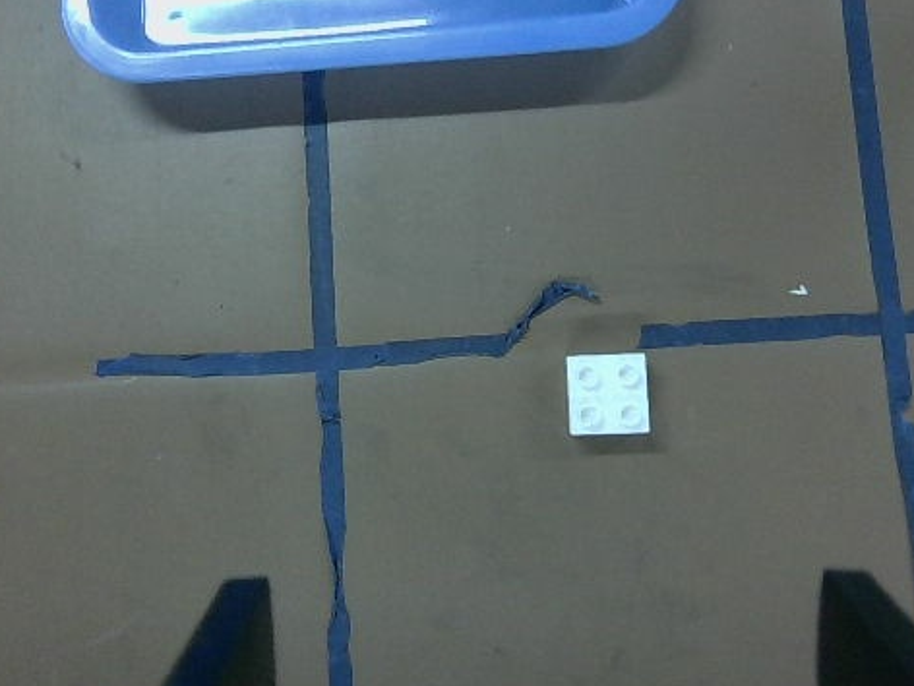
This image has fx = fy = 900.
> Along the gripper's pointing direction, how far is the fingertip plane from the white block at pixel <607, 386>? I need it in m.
0.199 meters
